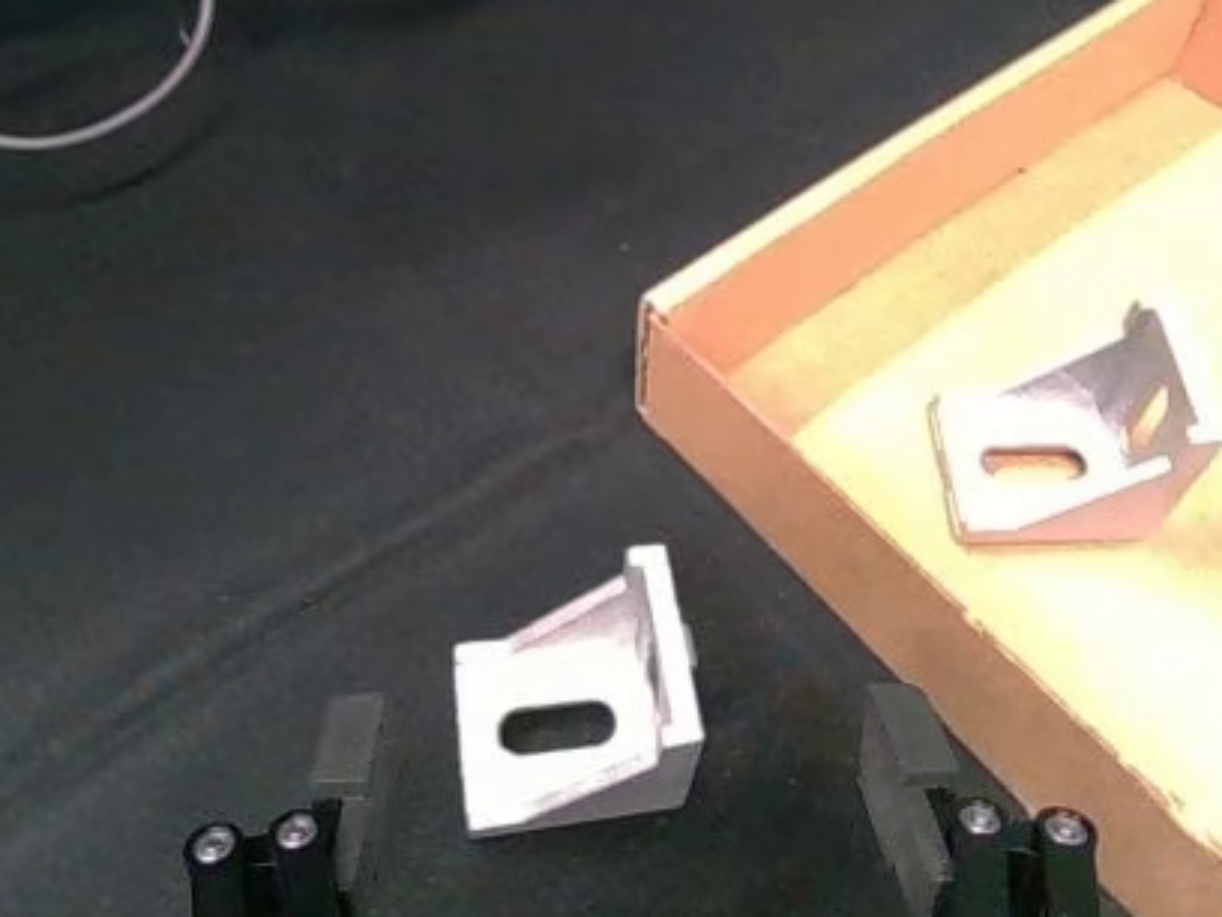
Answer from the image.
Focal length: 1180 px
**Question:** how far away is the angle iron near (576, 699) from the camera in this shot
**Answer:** It's about 22.1 centimeters away.

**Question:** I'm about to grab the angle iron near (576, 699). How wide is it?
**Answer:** I'd put it at 3.7 centimeters.

